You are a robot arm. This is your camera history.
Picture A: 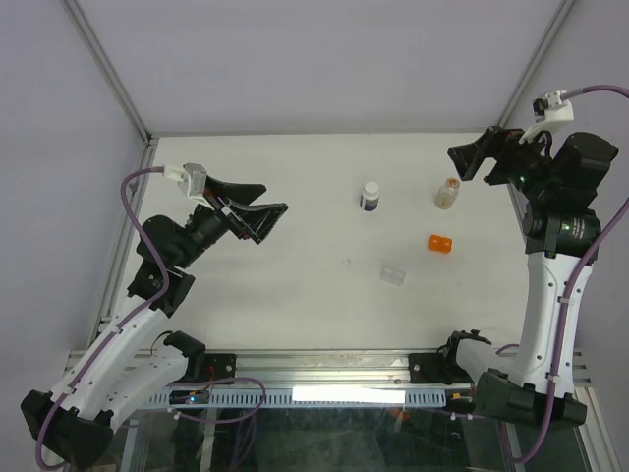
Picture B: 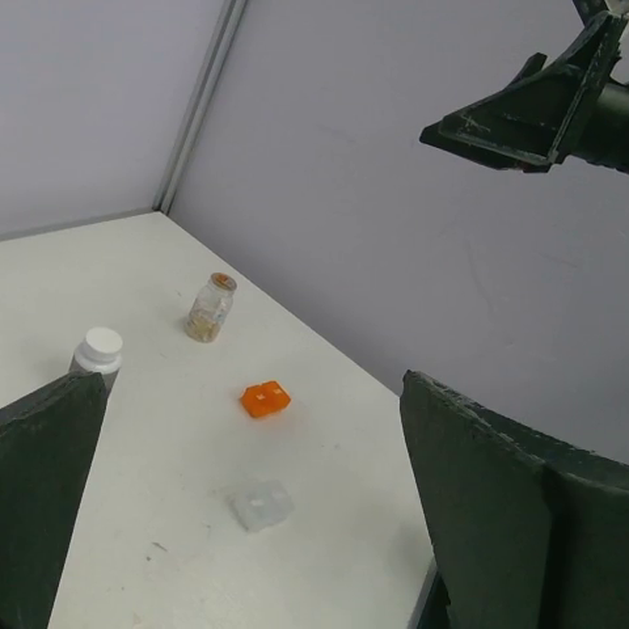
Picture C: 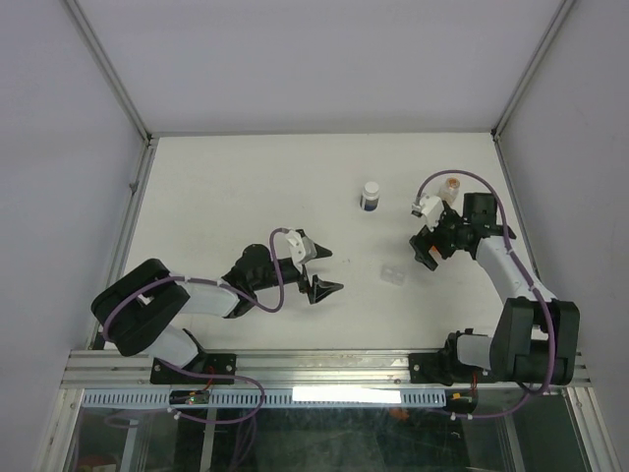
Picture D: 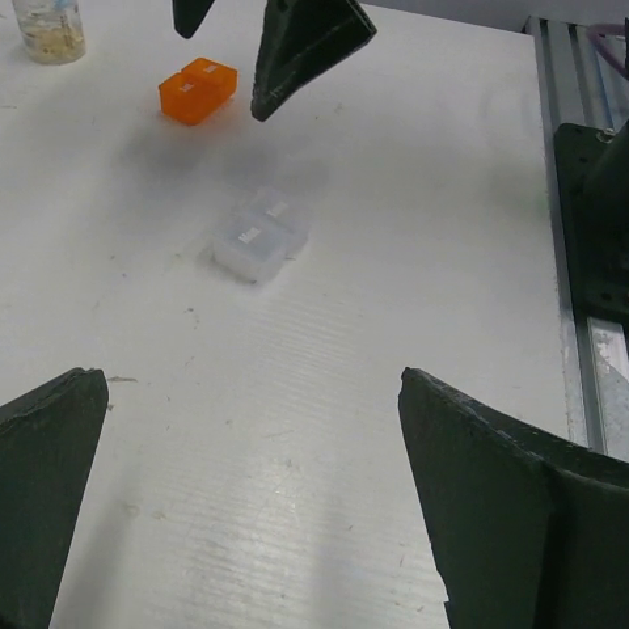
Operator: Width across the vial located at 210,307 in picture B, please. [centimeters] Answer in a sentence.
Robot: The true width of the vial located at 210,307 in picture B is 4.9cm.
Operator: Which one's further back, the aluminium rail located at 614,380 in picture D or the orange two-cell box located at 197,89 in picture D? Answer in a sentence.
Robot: Checking the aluminium rail located at 614,380 in picture D against the orange two-cell box located at 197,89 in picture D, the farther from the camera turns out to be the orange two-cell box.
